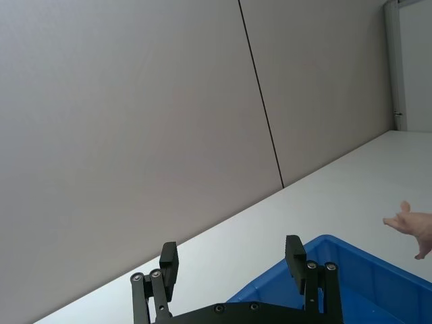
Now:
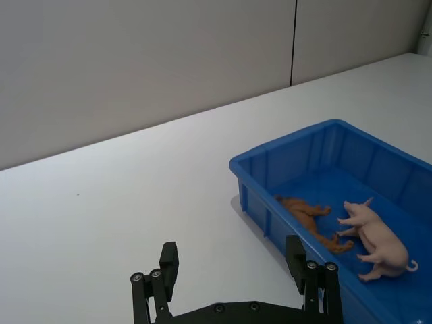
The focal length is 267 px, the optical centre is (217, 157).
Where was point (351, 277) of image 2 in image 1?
out of view
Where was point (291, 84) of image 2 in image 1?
[283, 185]
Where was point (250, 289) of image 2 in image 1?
out of view
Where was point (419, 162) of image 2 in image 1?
[423, 283]
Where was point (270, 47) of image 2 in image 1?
[253, 160]
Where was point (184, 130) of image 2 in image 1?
[182, 261]
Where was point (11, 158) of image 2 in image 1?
out of view
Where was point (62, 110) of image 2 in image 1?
[59, 266]
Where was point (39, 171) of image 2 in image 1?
out of view
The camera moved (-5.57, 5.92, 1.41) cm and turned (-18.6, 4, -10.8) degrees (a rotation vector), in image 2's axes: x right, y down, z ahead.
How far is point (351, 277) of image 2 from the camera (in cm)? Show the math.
In image 1: out of view, so can't triangulate
Depth by eye ~ 19.0 cm
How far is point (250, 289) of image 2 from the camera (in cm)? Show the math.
In image 1: out of view, so can't triangulate
Depth by eye ~ 25.9 cm
